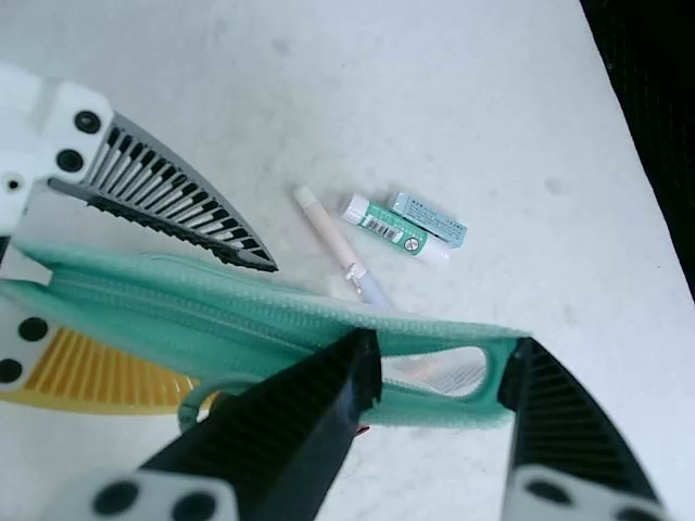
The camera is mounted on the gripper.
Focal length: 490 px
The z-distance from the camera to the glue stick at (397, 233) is 11.5 in.
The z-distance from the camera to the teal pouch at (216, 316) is 5.3 in.
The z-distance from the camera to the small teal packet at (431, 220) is 11.7 in.
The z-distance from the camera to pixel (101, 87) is 9.8 in.
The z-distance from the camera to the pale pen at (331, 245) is 11.1 in.
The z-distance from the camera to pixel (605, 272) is 12.8 in.
